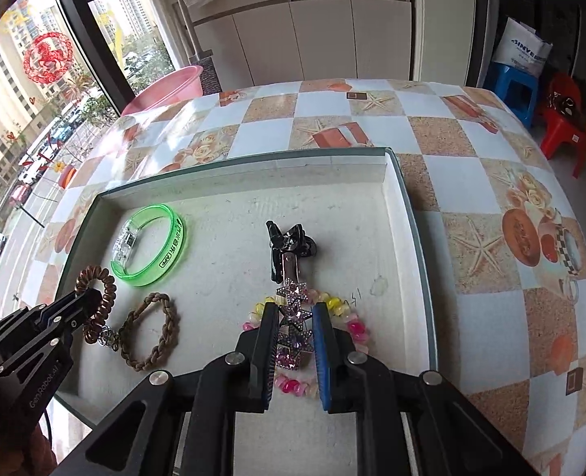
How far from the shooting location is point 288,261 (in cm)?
14.8

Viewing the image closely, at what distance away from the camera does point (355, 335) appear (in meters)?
0.125

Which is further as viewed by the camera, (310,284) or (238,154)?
(238,154)

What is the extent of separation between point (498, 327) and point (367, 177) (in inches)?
5.77

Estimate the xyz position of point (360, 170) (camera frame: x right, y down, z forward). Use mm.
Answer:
(51, -51, 178)

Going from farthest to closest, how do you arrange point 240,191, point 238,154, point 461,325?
point 238,154, point 240,191, point 461,325

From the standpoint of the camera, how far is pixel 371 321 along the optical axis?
0.443ft

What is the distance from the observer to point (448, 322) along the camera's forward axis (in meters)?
0.126

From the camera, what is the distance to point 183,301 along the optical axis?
160 millimetres

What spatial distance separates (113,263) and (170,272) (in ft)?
0.201

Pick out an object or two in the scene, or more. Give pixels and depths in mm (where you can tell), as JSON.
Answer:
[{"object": "braided brown bracelet", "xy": [150, 333]}, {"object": "shallow grey-rimmed tray", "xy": [406, 199], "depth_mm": 138}, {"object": "pink-yellow bead bracelet", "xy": [353, 329]}, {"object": "pink basin", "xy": [166, 89], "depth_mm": 900}, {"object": "blue stool", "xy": [511, 89]}, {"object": "copper spiral hair tie", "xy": [98, 284]}]

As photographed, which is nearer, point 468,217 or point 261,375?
point 261,375

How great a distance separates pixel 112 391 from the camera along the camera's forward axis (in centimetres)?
13.0

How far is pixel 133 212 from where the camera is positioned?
0.732 feet

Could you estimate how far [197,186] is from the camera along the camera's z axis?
20.1 cm

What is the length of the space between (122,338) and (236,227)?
0.126 m

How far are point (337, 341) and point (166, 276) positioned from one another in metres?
0.142

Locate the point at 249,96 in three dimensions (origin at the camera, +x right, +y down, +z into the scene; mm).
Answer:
(-62, -203, 313)
